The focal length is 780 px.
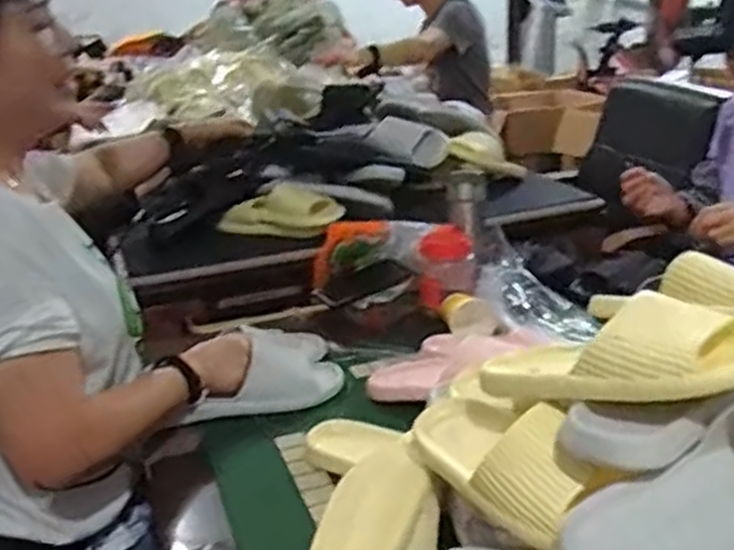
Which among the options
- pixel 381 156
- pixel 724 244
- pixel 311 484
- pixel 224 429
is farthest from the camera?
pixel 381 156

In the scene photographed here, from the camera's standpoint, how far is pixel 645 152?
2.041 metres

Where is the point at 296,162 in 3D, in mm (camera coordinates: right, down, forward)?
(-126, -200, 1379)

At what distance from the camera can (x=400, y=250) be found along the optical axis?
1248 mm

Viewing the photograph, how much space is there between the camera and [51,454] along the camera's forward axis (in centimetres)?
81.3

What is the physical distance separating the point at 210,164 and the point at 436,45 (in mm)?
1007

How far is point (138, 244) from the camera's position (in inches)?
51.11

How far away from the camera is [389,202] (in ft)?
4.574

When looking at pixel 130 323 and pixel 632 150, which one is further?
pixel 632 150

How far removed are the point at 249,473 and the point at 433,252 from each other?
487 mm

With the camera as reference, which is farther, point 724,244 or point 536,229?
point 536,229

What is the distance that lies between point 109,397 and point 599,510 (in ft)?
1.735

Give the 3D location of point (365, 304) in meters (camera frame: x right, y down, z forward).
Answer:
(-0.003, 0.047, 1.235)

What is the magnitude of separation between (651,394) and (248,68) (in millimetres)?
2031

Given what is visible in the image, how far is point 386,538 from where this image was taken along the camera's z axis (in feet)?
2.224

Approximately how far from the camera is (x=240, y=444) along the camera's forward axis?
92.8cm

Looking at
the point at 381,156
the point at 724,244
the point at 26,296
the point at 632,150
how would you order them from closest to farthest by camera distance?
the point at 26,296 < the point at 724,244 < the point at 381,156 < the point at 632,150

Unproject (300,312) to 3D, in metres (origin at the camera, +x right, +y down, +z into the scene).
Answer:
(-0.110, 0.062, 1.273)

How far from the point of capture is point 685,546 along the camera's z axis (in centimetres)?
52.5

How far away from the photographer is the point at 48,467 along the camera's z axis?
0.818 m

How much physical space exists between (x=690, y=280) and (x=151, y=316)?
0.798m

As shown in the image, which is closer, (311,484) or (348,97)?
(311,484)

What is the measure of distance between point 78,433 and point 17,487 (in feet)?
0.334
